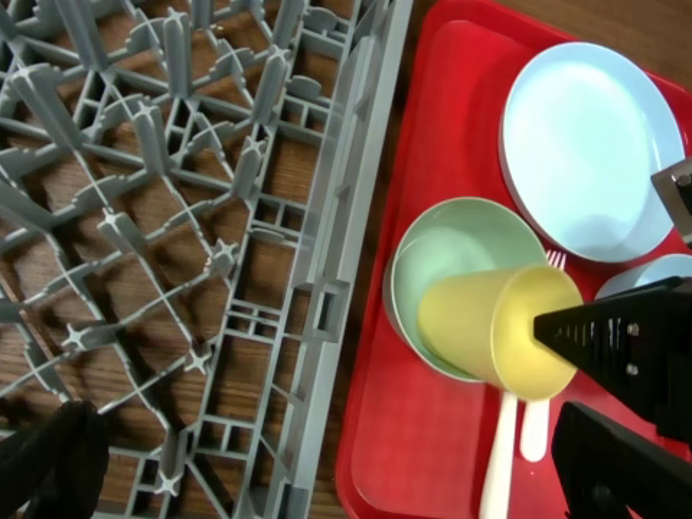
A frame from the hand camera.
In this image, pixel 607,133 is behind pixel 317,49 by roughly 81 mm.
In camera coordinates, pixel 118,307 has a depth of 281 mm.
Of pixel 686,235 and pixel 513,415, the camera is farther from pixel 513,415.
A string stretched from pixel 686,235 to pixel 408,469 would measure 222 mm.
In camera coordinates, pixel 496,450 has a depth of 338 mm.
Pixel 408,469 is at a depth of 326 mm.
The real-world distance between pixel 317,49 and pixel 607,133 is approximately 265 mm.
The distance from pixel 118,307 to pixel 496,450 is 276 mm.
